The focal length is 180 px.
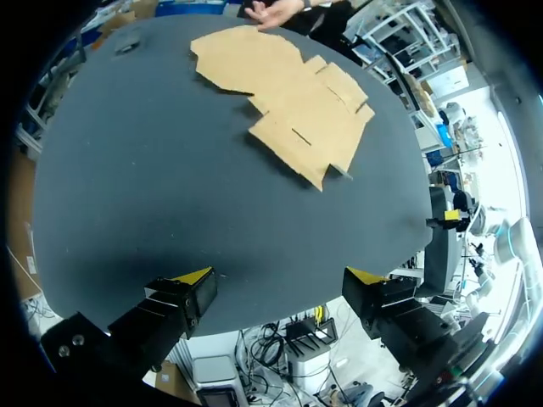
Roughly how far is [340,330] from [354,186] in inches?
56.75

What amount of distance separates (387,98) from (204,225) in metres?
0.758

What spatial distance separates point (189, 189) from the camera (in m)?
0.199

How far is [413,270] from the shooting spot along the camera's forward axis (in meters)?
1.035

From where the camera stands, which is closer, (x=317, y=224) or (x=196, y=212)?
(x=196, y=212)

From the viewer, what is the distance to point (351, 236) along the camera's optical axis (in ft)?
1.000

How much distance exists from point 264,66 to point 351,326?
5.894ft

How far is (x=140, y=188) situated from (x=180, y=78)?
19.1 centimetres

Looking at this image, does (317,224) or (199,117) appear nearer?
(199,117)

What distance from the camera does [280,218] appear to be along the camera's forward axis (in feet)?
0.812

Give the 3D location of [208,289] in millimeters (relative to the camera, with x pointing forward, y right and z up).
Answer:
(93, -42, -48)

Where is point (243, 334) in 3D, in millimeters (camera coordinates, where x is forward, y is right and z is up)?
(796, -198, -689)

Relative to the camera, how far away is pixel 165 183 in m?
0.186

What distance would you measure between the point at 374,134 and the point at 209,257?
467mm

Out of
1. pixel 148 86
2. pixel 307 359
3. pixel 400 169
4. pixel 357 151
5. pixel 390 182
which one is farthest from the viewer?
pixel 307 359

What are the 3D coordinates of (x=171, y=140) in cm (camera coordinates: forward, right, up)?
(19.3, -14.2, 9.1)

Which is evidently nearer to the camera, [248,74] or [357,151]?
[248,74]

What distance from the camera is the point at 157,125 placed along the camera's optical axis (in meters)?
0.184

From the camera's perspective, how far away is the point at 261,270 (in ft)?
0.744

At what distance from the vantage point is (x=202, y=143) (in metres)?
0.211

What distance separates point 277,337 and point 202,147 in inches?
42.18

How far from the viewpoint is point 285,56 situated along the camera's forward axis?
0.975 ft

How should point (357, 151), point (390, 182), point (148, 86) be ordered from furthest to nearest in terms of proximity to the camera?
1. point (390, 182)
2. point (357, 151)
3. point (148, 86)
